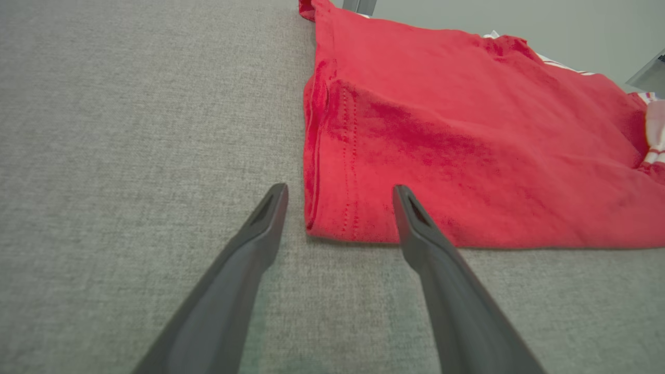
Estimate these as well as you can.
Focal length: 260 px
- Seen from the camera, which is farther off, the point at x=520, y=21 or the point at x=208, y=192?
= point at x=520, y=21
- Seen from the camera, which is farther off, the point at x=397, y=266 or the point at x=280, y=342?
= point at x=397, y=266
- Checking: how far is the point at x=389, y=315 from my camera right now in centimeters?
= 10.1
